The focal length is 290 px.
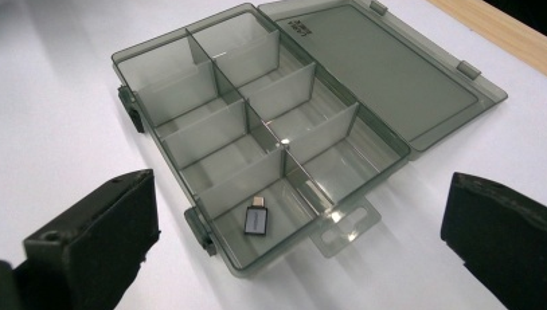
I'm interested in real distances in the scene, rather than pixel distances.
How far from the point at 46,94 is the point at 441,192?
0.345 m

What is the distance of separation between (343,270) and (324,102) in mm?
139

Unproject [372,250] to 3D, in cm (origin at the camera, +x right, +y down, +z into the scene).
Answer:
(6.6, 6.4, 19.5)

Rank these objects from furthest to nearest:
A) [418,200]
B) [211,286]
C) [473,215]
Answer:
[418,200], [211,286], [473,215]

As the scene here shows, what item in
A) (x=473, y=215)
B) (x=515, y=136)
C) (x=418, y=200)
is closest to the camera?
(x=473, y=215)

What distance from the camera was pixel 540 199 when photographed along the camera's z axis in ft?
0.709

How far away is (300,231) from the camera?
15.9 centimetres

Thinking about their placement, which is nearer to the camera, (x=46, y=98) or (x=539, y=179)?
(x=539, y=179)

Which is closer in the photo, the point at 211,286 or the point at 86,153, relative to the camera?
the point at 211,286

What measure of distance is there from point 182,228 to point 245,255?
48 millimetres

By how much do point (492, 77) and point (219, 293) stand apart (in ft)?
1.015

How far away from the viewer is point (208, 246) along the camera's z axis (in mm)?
168

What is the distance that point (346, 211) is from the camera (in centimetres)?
17.0

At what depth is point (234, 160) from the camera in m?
0.226

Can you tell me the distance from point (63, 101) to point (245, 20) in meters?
0.178

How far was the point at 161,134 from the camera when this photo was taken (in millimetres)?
238

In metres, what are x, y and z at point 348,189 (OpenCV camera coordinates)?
(0.055, 0.026, 0.214)

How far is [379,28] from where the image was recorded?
313 millimetres

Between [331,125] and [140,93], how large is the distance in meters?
0.138

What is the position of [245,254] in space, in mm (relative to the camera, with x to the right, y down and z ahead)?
(-18, 65, 190)

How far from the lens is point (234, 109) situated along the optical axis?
206 mm

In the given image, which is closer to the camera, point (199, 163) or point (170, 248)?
point (170, 248)

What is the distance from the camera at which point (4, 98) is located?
10.17 inches
